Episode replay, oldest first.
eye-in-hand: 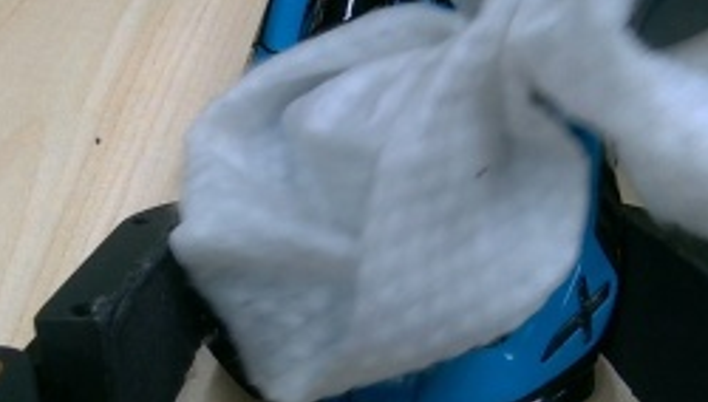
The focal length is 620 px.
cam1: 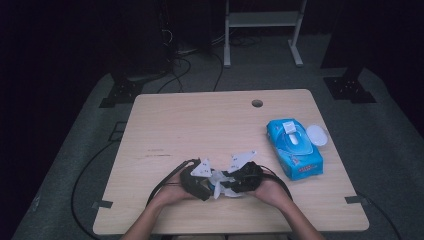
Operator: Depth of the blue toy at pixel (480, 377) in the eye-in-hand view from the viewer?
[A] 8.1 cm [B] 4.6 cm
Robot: A
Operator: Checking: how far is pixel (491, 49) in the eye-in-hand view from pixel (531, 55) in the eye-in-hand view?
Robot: 0.5 cm
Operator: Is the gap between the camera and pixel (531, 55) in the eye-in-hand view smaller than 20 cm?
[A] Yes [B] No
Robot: A
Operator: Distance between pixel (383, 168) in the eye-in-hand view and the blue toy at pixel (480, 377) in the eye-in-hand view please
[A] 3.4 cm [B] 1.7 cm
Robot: A
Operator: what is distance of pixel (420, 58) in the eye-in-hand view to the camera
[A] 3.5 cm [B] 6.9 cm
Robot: B
